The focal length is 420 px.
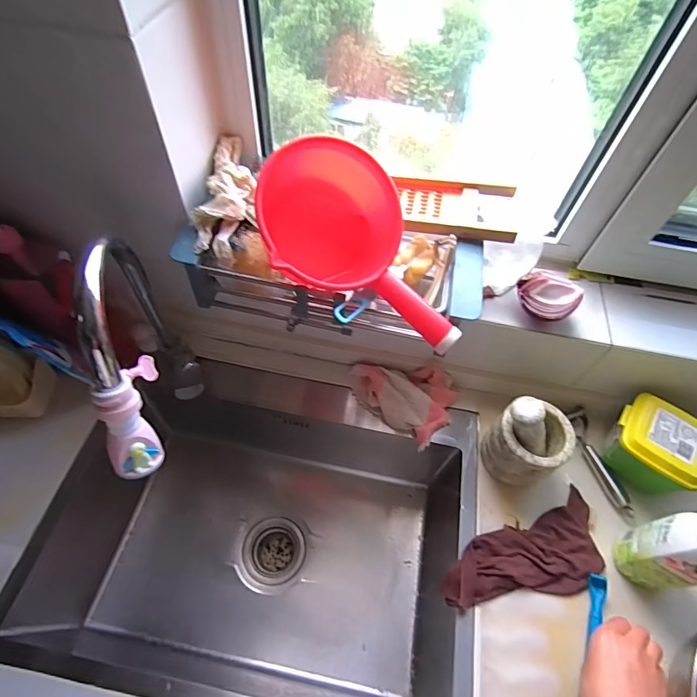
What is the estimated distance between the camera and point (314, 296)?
556 millimetres

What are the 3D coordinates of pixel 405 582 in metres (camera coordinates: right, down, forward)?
(0.100, 0.413, 0.749)

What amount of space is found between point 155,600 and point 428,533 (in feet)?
1.601

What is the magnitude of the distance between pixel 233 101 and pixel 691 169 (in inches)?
23.25

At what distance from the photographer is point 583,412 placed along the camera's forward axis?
2.357ft

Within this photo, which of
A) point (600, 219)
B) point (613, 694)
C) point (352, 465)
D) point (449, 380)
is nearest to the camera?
point (613, 694)

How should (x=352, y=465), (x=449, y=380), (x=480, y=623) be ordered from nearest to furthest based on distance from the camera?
(x=480, y=623), (x=449, y=380), (x=352, y=465)

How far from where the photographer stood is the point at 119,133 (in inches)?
39.00

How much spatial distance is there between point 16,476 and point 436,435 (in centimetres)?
65.9

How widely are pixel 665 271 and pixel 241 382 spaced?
0.778 metres

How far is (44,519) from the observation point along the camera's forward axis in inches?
23.19

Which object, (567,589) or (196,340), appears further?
(196,340)

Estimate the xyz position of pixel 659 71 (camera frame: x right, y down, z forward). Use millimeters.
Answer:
(342, -304, 466)

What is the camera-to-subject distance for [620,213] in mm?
592

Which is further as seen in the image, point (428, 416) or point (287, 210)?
point (428, 416)

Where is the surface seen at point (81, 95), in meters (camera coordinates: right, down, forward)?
(-0.564, -0.535, 0.897)

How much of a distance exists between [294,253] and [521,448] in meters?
0.400

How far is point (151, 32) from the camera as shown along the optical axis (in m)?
0.413

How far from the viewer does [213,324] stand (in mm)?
758

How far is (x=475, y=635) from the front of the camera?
54.9 centimetres

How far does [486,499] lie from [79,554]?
62.8cm

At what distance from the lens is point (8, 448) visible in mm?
652
